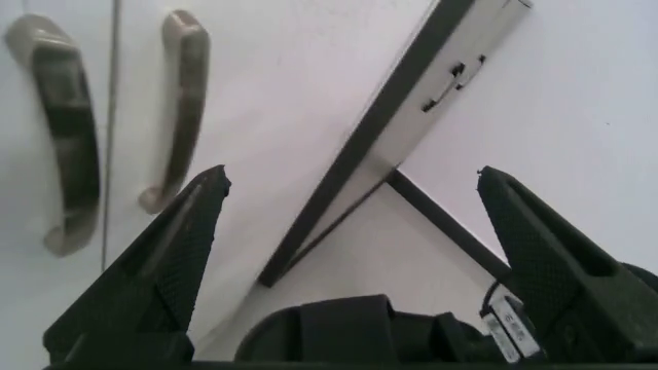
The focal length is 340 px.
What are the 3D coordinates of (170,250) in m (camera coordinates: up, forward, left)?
(-0.015, 0.084, 0.039)

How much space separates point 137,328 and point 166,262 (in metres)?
0.017

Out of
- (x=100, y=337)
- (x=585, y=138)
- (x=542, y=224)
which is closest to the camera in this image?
(x=100, y=337)

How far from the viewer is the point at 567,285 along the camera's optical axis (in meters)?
0.080

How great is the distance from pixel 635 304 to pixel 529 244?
1.07 inches

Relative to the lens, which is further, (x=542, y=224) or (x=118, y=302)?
(x=542, y=224)

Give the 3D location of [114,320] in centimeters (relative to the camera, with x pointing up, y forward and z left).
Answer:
(-2.6, 6.7, 4.3)

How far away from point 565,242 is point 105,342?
0.112 m

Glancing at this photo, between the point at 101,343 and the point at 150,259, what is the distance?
2.3cm

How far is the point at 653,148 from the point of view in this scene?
74.4 cm

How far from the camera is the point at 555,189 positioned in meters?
0.871

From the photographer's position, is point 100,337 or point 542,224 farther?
point 542,224

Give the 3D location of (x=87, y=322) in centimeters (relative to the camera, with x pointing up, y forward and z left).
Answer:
(-2.7, 6.7, 4.8)

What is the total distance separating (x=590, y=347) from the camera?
2.90 inches

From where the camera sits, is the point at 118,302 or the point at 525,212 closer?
the point at 118,302

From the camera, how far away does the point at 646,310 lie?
0.070 meters

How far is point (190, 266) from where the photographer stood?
0.097 m

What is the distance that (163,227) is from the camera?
0.092 m

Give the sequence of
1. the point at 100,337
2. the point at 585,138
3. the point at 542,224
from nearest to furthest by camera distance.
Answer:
1. the point at 100,337
2. the point at 542,224
3. the point at 585,138

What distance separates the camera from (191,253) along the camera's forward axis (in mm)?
97

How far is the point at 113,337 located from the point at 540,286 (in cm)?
10.3

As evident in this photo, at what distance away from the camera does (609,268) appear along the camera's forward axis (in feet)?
0.264
